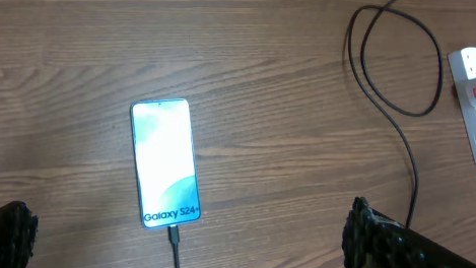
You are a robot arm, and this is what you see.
What is the longest dimension of the phone? Reply in plain English.
Based on the photo, the length of the phone is estimated at 0.158 m.
open gripper how much for the phone? Reply in plain English.
The physical width of the phone comes out to 0.076 m.
